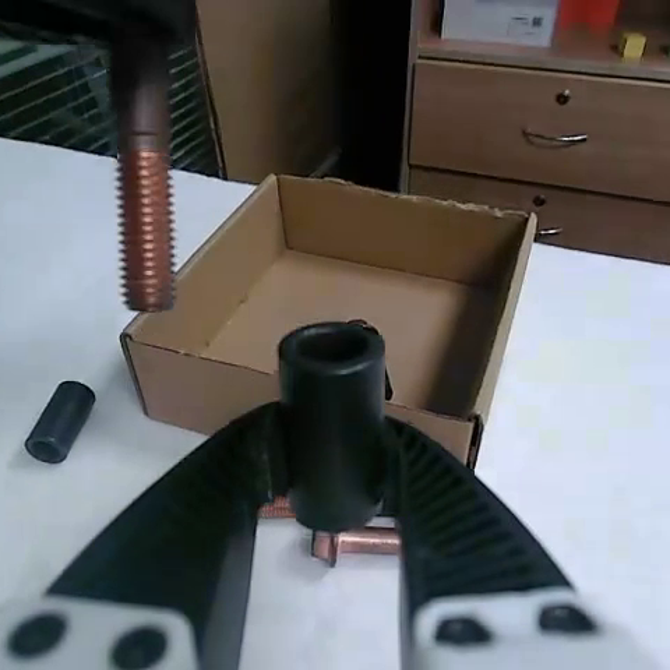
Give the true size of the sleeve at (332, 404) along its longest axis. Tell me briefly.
4.4 centimetres or so.

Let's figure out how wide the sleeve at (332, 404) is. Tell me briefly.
About 2.1 centimetres across.

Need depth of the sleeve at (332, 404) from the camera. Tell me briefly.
Somewhere near 11.8 centimetres.

